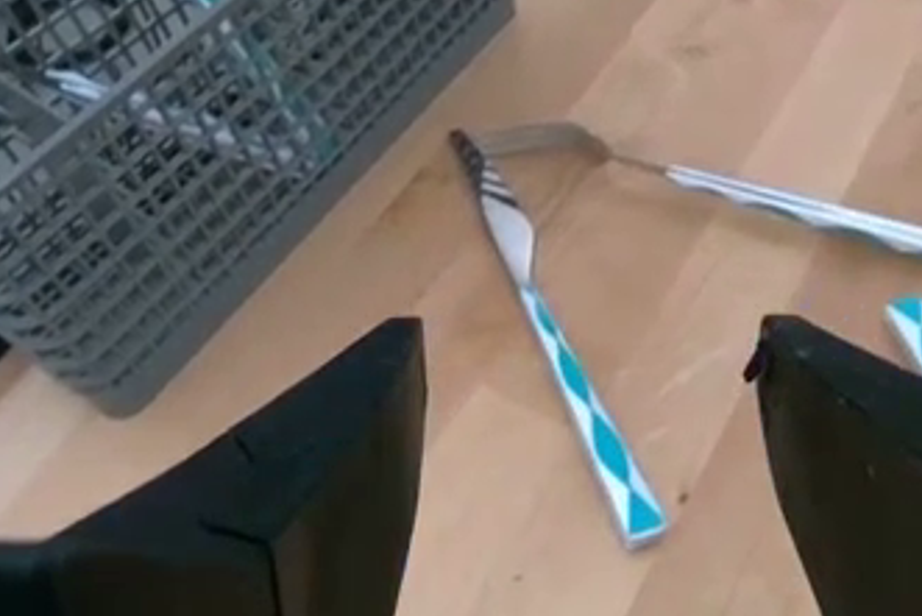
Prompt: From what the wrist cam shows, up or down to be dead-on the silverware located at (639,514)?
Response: down

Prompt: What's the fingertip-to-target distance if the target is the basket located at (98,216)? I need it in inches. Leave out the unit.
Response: 10.6

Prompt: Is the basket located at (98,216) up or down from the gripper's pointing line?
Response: down

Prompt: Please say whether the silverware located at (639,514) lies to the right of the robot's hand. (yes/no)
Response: yes

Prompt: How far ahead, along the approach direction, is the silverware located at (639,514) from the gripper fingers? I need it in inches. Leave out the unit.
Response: 6.3

